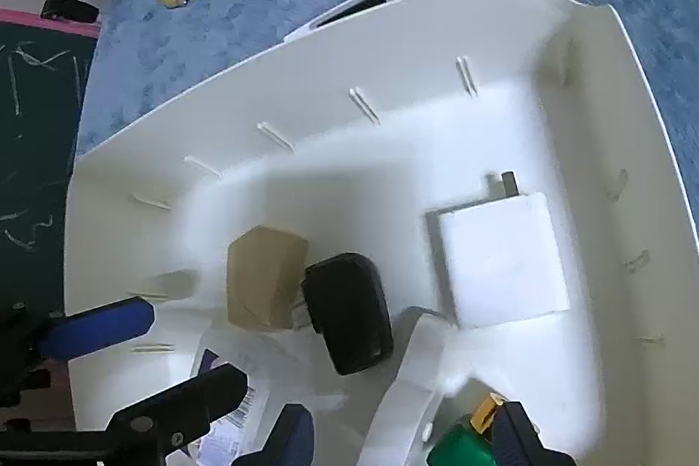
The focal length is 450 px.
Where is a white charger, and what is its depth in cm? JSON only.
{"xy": [504, 258], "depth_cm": 19.3}
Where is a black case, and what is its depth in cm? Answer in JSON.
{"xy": [351, 312], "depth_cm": 22.2}
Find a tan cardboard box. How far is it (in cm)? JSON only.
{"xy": [260, 279], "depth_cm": 23.8}
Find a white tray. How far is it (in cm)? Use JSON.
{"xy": [638, 127], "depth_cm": 14.4}
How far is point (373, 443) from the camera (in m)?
0.184
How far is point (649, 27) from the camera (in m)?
0.203
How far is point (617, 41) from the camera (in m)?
0.136
